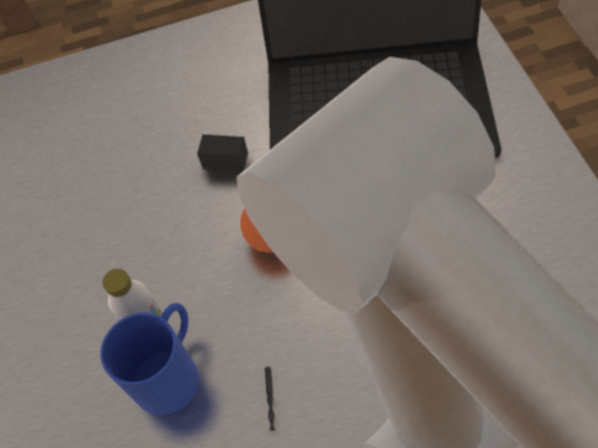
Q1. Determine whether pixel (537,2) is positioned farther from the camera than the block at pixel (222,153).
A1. yes

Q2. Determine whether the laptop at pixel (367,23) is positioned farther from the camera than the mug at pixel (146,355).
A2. yes

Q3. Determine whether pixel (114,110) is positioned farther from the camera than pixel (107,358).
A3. yes

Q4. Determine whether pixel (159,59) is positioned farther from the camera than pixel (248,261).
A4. yes

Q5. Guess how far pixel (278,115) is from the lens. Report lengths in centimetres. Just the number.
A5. 106.6

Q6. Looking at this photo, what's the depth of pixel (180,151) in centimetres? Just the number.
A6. 106.5

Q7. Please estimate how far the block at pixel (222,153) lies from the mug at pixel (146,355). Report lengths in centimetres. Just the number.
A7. 30.8

